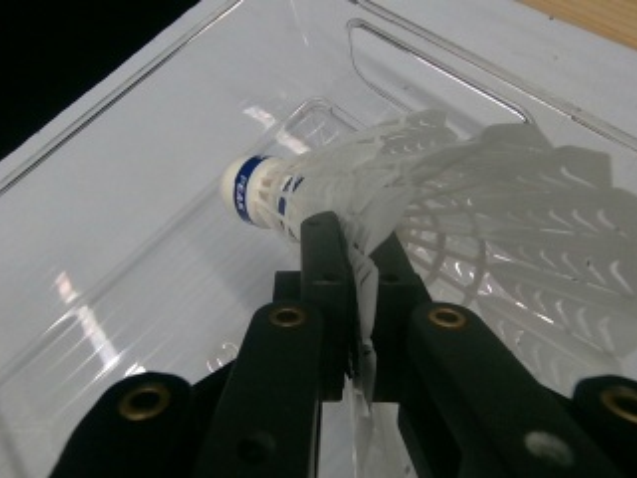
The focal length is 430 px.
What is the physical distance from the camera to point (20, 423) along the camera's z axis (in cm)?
19.5

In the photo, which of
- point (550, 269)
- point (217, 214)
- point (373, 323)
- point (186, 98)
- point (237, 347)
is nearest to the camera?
point (373, 323)

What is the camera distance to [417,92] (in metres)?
0.234

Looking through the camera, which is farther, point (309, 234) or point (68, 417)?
point (68, 417)

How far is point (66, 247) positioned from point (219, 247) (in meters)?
0.091

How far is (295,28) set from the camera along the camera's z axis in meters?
0.272

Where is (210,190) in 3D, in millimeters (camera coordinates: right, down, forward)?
(-58, -26, 230)

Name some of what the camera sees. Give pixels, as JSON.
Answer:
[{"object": "white shuttlecock", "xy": [442, 214]}]

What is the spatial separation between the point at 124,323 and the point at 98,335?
0.014 m

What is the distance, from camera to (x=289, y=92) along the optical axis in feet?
0.821

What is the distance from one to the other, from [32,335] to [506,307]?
0.220m

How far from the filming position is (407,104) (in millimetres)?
232

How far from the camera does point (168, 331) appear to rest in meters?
0.201

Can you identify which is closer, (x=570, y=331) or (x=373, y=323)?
(x=373, y=323)

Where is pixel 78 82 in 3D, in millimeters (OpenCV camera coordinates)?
(-167, -109, 296)

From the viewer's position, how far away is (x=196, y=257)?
0.215 meters

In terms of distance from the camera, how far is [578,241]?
0.473ft

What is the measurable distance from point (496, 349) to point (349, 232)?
4.7 centimetres
